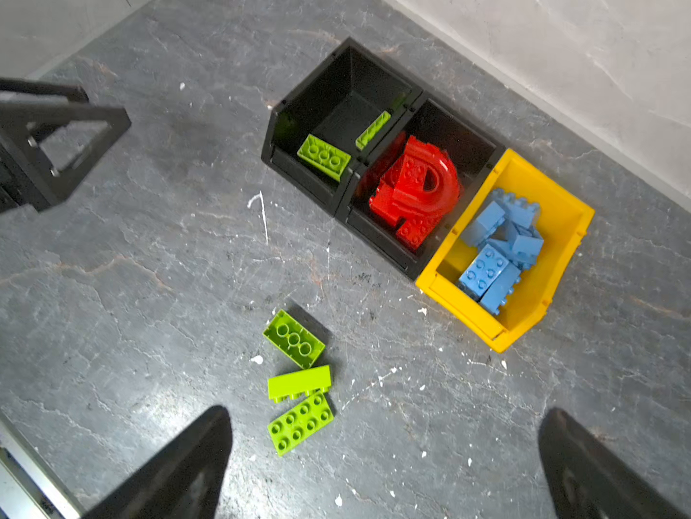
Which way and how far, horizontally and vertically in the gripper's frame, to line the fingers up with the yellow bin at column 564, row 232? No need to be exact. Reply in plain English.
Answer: It's 21 centimeters to the right and 8 centimeters down in the gripper's frame.
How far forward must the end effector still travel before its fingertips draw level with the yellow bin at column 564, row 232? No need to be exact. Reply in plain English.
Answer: 27 centimeters more.
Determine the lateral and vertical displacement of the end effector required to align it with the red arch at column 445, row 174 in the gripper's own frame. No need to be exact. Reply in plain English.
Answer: The alignment correction needed for the red arch at column 445, row 174 in the end effector's frame is 8 centimeters to the right and 3 centimeters down.
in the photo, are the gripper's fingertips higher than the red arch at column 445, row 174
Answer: No.
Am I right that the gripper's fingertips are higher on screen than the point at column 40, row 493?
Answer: Yes.
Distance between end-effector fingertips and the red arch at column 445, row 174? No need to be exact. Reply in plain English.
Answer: roughly 35 centimeters
